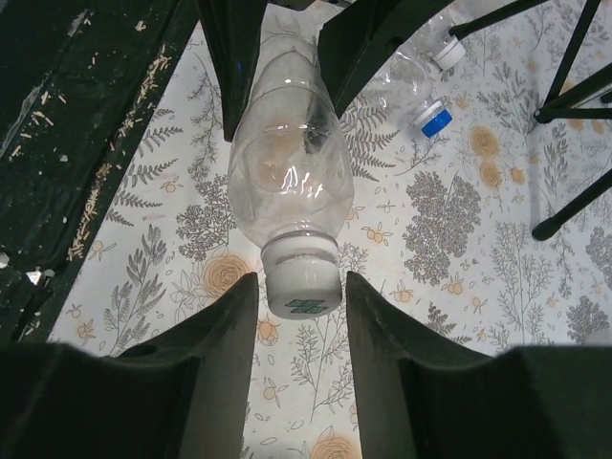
Input: What's the distance to the blue cap at <435, 121> from the camera position? Reply in plain English.
Output: Close to 36.4 cm.
Input: What's the distance to the point at <262, 107> from the camera position? Reply in plain English.
Output: Close to 16.8 cm.
Input: What's the distance to the point at <346, 37> from the camera position? Reply in plain English.
Output: Close to 19.1 cm.
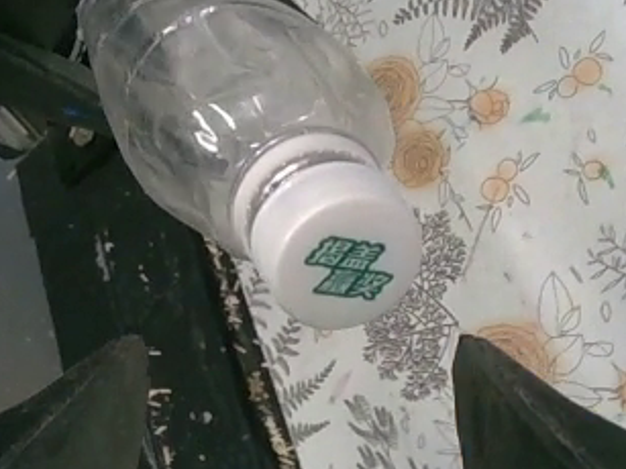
Input: What's the distance to the point at <292, 51> from the camera position? Reply in plain English.
Output: Close to 17.0 cm.
Input: What's the distance to the cap at <339, 253> from the camera position? Reply in plain English.
Output: Close to 14.2 cm.
Input: What's the distance to the point at <54, 431> from the camera position? Reply in plain English.
Output: Close to 9.6 cm.
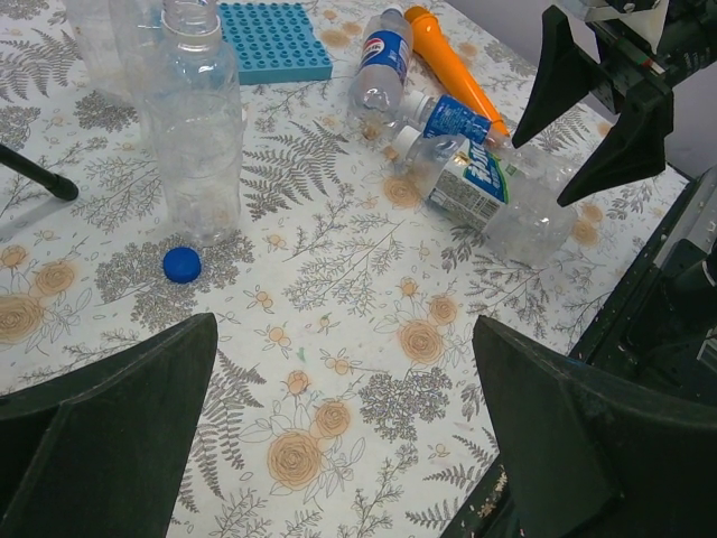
Input: What's the distance to the blue cap at <182, 263> from the camera position? Reply in plain English.
Output: Close to 36.7 cm.
Input: What's the distance to the point at <453, 492> from the camera position? Reply in plain English.
Output: Close to 33.5 cm.
Input: What's the distance to the point at <352, 407> from the camera position? Reply in plain English.
Output: Close to 35.1 cm.
